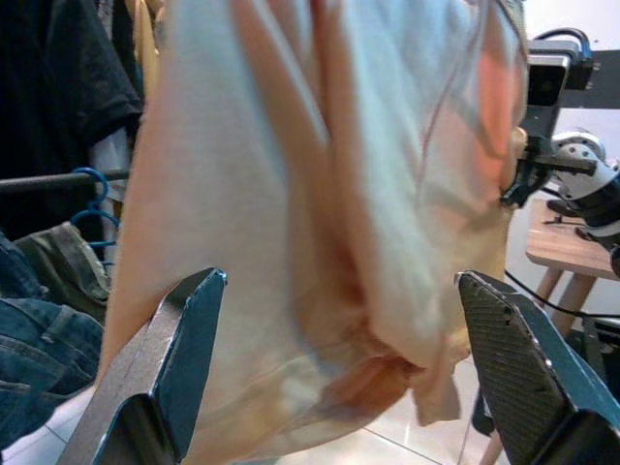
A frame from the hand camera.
Prompt: Between the point at 492,28 and the point at 315,310, which is nearer the lens?
A: the point at 492,28
B: the point at 315,310
Response: B

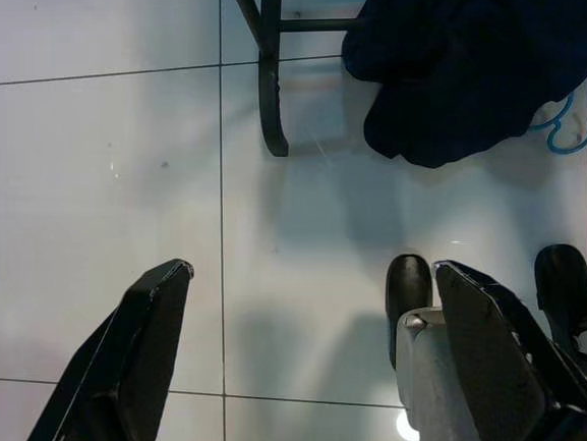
Prompt: Between the point at 487,178 and the point at 210,415, which is nearer the lens?
A: the point at 487,178
B: the point at 210,415
Response: A

